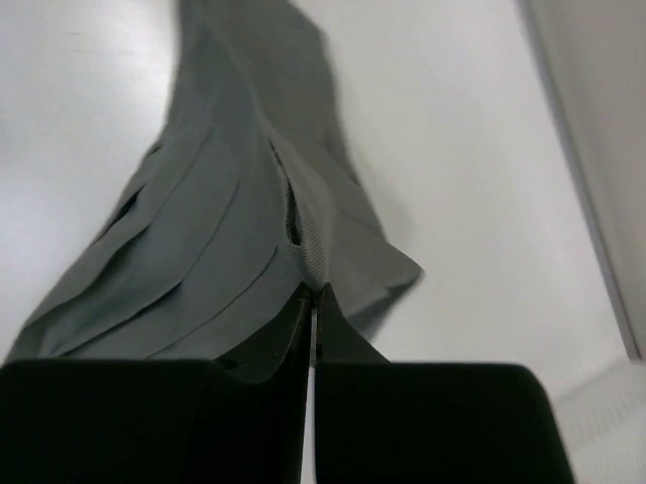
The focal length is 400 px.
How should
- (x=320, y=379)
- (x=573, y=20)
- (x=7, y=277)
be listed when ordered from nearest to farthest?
1. (x=320, y=379)
2. (x=7, y=277)
3. (x=573, y=20)

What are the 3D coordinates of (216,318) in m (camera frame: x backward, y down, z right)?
(-0.323, 0.065, -0.094)

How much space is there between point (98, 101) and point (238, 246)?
0.589 ft

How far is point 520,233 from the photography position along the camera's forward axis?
47.2cm

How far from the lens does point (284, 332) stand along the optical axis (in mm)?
94

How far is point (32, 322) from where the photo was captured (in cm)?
33.4

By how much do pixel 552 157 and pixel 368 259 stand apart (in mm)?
269

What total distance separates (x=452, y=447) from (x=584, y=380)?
2.034 ft

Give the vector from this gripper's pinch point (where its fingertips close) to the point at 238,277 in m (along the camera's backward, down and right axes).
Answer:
(-0.173, 0.012, -0.070)

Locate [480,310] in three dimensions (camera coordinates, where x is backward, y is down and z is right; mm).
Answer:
(-469, 84, 177)

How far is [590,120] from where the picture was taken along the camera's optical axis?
460 mm

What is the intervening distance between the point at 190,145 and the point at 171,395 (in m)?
0.350

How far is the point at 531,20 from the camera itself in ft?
1.471

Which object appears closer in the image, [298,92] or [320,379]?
[320,379]

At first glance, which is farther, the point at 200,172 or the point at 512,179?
the point at 512,179

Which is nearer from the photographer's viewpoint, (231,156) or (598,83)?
(231,156)

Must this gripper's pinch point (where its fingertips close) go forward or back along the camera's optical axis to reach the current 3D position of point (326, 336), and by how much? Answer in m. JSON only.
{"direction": "back", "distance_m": 0.058}

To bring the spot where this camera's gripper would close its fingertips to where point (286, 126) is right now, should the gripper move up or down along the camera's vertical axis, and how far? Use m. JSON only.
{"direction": "up", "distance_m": 0.121}

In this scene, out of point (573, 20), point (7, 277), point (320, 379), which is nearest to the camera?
point (320, 379)

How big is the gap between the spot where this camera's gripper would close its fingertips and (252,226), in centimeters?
18.7

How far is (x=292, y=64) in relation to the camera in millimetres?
374

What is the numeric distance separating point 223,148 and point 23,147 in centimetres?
16.6

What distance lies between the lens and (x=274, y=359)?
0.253 ft

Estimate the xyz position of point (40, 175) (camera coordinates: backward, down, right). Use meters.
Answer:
(-0.335, -0.054, -0.249)

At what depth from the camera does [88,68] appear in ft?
1.107

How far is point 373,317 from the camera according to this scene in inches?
16.85

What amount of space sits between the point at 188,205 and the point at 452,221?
28.0cm
